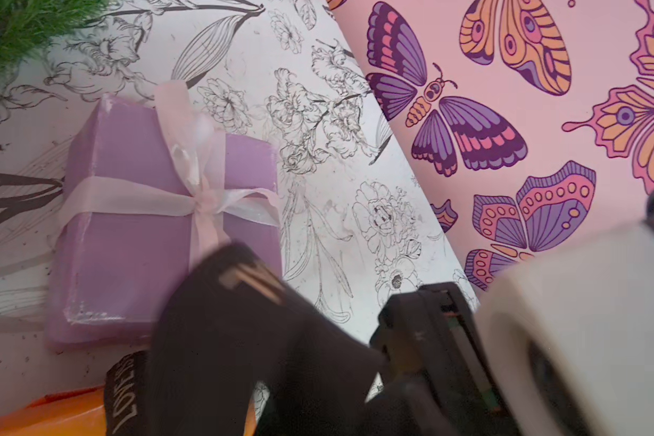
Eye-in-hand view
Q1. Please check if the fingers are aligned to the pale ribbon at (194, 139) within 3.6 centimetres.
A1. No.

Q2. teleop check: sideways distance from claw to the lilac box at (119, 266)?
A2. Left: 10.7 centimetres.

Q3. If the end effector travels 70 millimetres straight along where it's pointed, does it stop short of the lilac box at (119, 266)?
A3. Yes.

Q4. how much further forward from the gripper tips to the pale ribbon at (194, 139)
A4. Approx. 17.7 centimetres.

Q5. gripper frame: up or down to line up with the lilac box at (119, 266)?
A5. Down.

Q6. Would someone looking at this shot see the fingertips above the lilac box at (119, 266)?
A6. No.

